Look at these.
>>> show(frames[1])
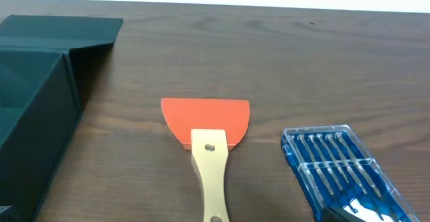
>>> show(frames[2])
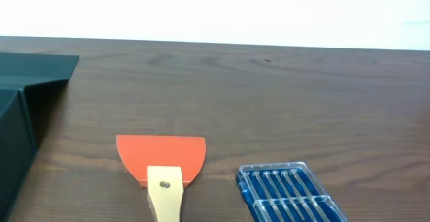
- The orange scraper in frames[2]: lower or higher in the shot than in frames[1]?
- Lower
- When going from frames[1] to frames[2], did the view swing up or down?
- Up
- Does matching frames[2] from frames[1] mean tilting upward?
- Yes
